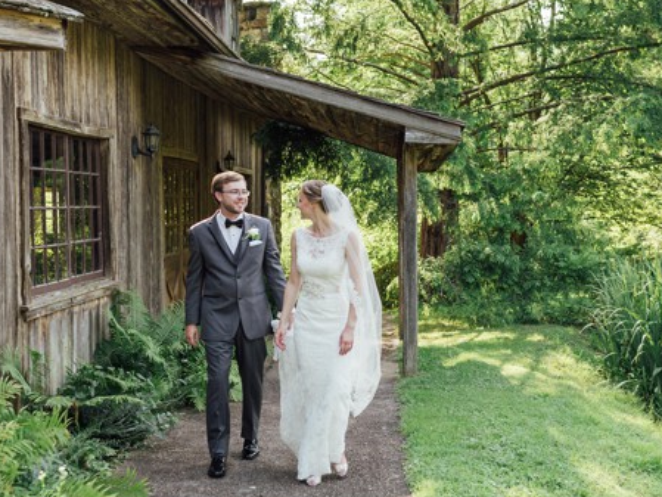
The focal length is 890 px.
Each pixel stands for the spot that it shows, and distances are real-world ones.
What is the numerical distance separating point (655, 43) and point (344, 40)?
204 inches

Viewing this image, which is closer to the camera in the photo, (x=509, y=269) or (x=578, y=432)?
(x=578, y=432)

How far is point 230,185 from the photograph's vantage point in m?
6.34

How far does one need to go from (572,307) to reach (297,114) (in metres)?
6.53

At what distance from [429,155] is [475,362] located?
2739 mm

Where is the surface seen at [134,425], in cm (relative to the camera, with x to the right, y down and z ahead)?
(-153, 138, 692)

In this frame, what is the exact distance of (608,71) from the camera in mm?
15047

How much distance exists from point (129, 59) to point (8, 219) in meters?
3.36

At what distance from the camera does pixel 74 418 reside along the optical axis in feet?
22.8

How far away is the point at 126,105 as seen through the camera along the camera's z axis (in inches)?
359

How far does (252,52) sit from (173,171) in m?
4.02

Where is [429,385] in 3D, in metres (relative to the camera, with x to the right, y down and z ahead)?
(1.08, 1.49, 9.56)

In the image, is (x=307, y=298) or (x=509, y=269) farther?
(x=509, y=269)

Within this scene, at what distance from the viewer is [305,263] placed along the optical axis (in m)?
6.11

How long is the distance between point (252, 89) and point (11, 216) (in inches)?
175

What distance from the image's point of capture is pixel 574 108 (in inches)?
581

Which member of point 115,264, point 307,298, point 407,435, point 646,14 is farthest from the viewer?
point 646,14

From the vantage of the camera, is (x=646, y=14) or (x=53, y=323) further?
(x=646, y=14)

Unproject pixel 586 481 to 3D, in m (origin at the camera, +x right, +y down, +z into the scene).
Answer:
(1.85, 1.69, 6.27)

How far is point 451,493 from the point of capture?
574cm

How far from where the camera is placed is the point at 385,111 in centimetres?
919

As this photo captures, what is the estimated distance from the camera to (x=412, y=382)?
9.73 m

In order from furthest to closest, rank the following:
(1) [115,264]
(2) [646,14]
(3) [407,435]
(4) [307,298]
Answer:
(2) [646,14] > (1) [115,264] > (3) [407,435] > (4) [307,298]
